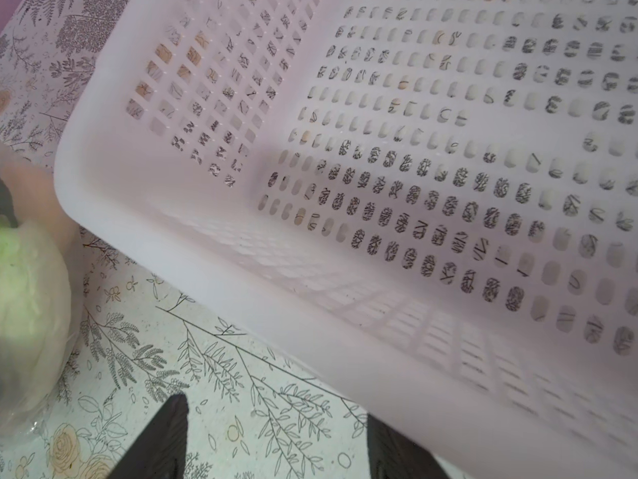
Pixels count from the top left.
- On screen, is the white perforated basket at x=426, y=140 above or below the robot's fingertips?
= above
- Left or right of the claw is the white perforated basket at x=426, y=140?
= right
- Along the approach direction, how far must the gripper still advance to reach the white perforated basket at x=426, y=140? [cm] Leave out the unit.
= 13.3
